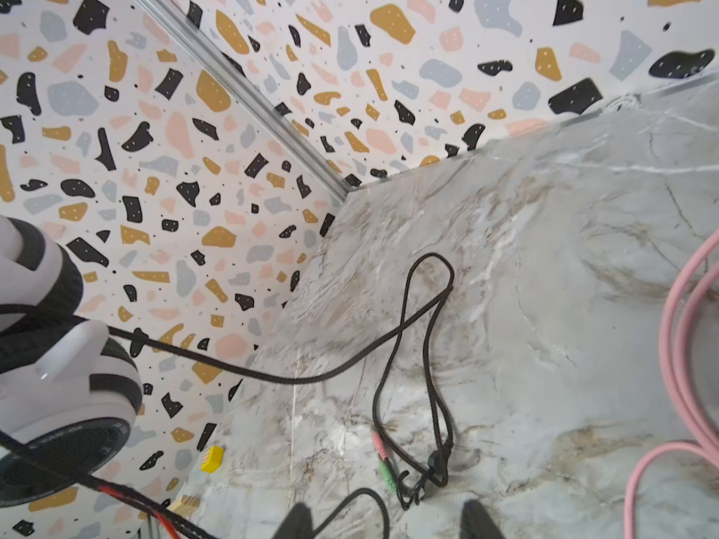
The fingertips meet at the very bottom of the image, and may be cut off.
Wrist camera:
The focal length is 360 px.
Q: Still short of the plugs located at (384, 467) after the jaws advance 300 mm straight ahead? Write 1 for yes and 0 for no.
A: 0
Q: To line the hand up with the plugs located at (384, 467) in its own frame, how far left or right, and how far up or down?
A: right 1 mm and down 187 mm
